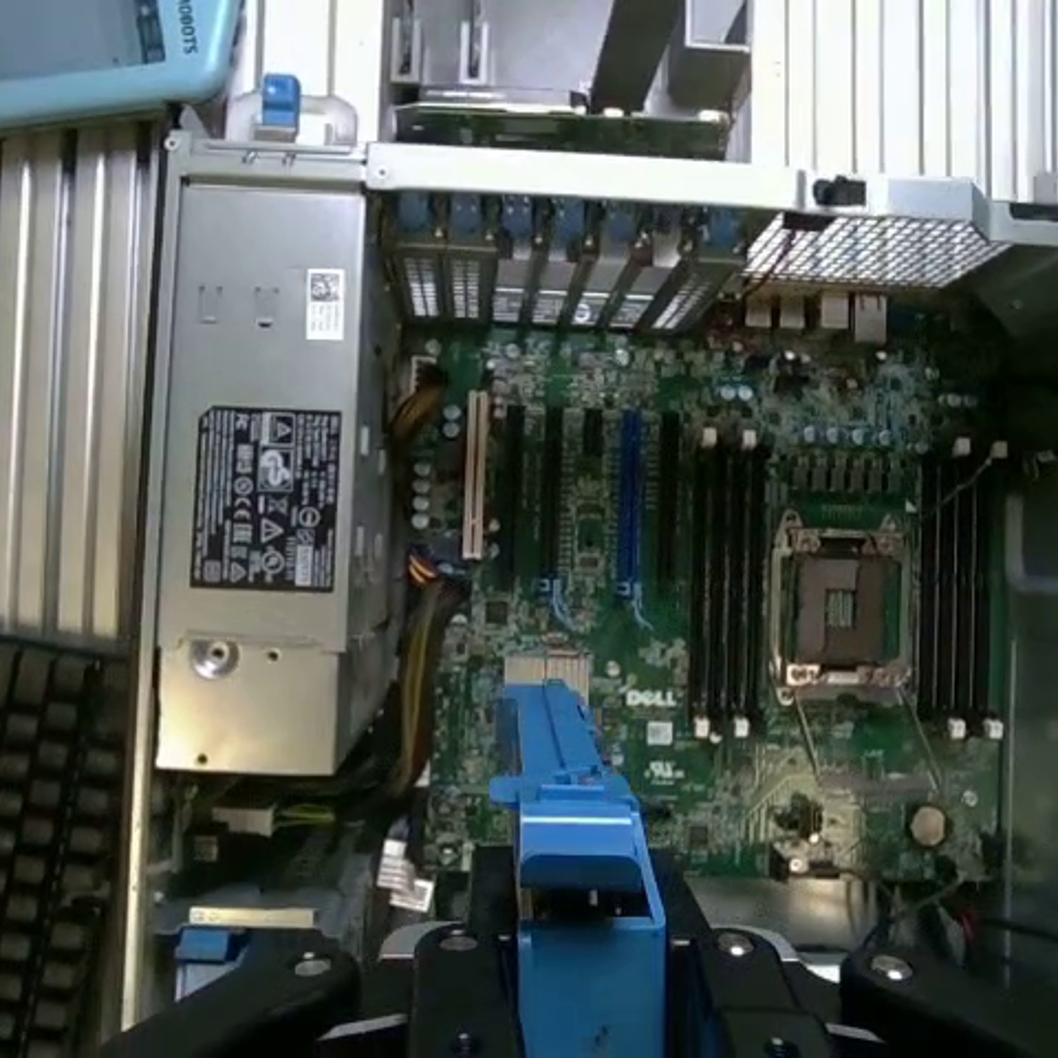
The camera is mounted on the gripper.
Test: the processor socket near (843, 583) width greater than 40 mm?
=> yes
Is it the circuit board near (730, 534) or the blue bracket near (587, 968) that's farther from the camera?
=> the circuit board
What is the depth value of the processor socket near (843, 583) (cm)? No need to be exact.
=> 46 cm
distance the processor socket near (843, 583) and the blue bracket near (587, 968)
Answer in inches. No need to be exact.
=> 16 in
